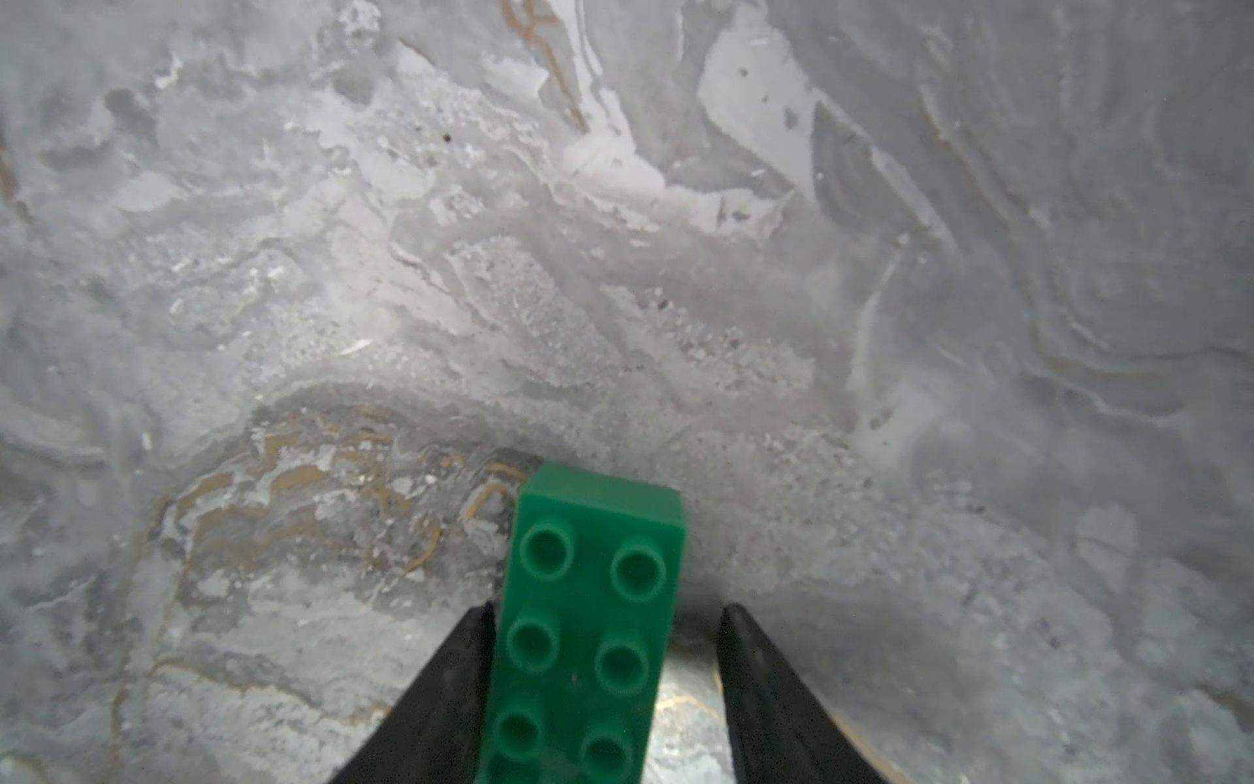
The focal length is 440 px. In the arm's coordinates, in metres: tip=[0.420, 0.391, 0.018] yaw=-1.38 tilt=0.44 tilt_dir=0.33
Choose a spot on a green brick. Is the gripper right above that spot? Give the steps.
Green brick: at (592, 541)
Spot straight below the gripper: (611, 634)
Error right in the picture ≈ -0.003 m
Error up in the picture ≈ 0.025 m
Picture right, in the arm's axes = (cos(yaw), sin(yaw)) = (cos(-1.38), sin(-1.38)) = (0.190, -0.982)
Picture up, in the arm's axes = (-sin(yaw), cos(yaw)) = (0.982, 0.190)
Move = error right × picture right + error up × picture up = -0.003 × (0.190, -0.982) + 0.025 × (0.982, 0.190) = (0.024, 0.008) m
Target = tip + move = (0.420, 0.391) + (0.024, 0.008) = (0.444, 0.399) m
Distance to move = √(0.024² + 0.008²) = 0.025 m
Lined up (within 0.02 m)? 0.025 ≥ 0.02, so no
